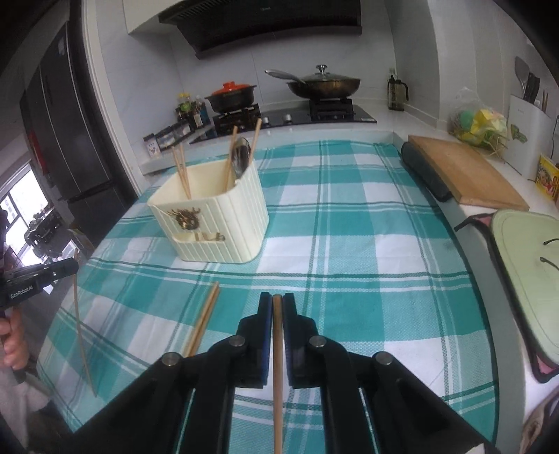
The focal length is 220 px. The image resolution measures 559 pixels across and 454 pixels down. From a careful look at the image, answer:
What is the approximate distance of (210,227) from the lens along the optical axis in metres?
0.283

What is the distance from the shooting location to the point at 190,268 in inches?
13.37

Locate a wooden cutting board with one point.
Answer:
(468,171)

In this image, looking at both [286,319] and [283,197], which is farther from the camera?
[283,197]

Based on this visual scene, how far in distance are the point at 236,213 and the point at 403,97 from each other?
103.7cm

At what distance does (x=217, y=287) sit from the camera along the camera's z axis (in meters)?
0.300

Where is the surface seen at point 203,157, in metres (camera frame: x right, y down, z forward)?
(-0.268, -0.312, 0.721)

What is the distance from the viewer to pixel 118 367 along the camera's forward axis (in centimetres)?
21.3

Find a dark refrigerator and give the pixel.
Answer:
[66, 115]

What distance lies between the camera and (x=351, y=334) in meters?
0.216

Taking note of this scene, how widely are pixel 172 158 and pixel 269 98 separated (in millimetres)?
659

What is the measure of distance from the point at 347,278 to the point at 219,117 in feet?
2.982

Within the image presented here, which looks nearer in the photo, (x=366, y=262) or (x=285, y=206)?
(x=366, y=262)

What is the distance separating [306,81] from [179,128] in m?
0.656

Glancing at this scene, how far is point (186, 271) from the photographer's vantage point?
13.21 inches

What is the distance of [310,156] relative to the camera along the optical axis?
57.7 centimetres

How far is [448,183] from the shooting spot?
271mm

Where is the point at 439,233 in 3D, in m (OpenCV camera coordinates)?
(0.281, -0.015, 0.291)

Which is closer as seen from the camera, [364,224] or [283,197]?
[364,224]
